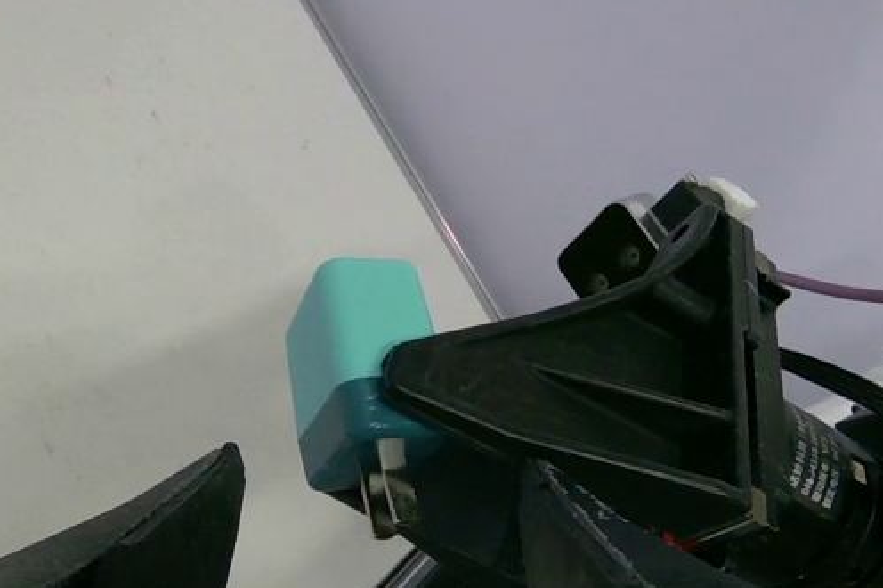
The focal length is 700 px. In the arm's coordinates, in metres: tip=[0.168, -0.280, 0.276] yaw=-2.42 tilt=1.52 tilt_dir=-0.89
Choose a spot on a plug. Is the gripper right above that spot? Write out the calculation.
Plug: at (349, 373)
Where the gripper would land: (379, 469)
Error right in the picture ≈ -0.014 m
Error up in the picture ≈ 0.016 m
Picture right, in the arm's axes = (cos(yaw), sin(yaw)) = (cos(-2.42), sin(-2.42)) = (-0.751, -0.661)
Picture up, in the arm's axes = (-sin(yaw), cos(yaw)) = (0.661, -0.751)
Move = error right * picture right + error up * picture up = -0.014 * (-0.751, -0.661) + 0.016 * (0.661, -0.751) = (0.021, -0.003) m
Goal = tip + move = (0.168, -0.280) + (0.021, -0.003) = (0.189, -0.283) m
Distance to move = sqrt(0.021^2 + (-0.003)^2) = 0.021 m
Lined up (within 0.02 m)? 0.021 >= 0.02, so no
